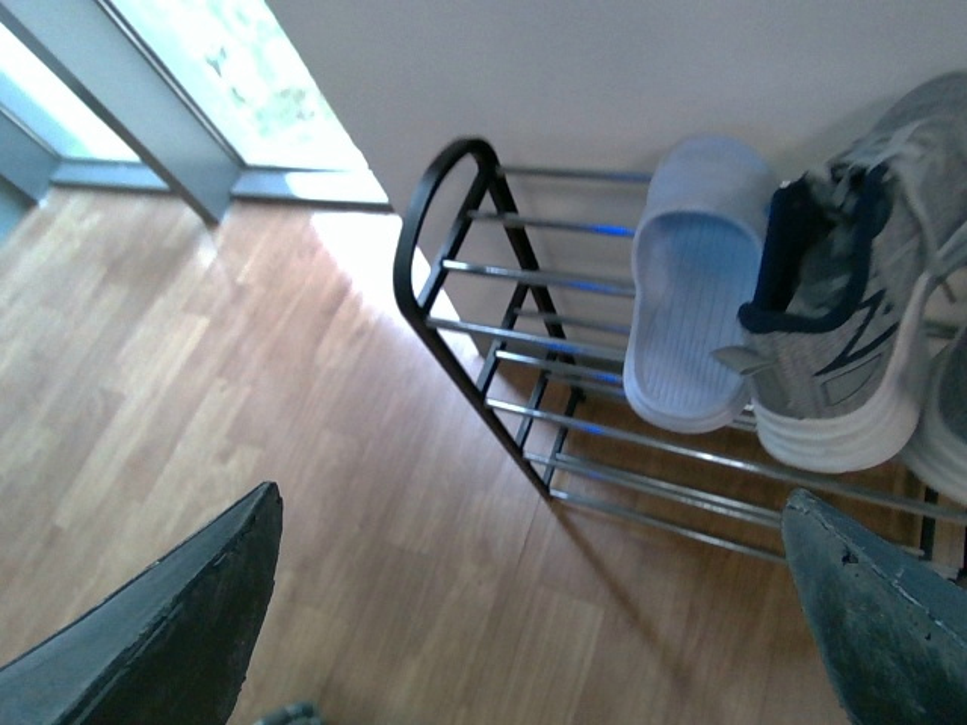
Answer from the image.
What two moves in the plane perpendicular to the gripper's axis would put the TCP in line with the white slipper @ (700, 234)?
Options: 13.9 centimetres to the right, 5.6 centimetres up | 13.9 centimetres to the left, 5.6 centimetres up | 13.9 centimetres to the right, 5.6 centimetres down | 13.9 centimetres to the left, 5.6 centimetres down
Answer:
13.9 centimetres to the right, 5.6 centimetres down
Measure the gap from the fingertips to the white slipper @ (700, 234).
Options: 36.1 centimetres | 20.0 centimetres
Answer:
36.1 centimetres
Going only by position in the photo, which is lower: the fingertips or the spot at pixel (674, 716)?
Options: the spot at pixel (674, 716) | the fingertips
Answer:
the spot at pixel (674, 716)
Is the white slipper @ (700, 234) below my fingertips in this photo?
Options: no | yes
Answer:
no
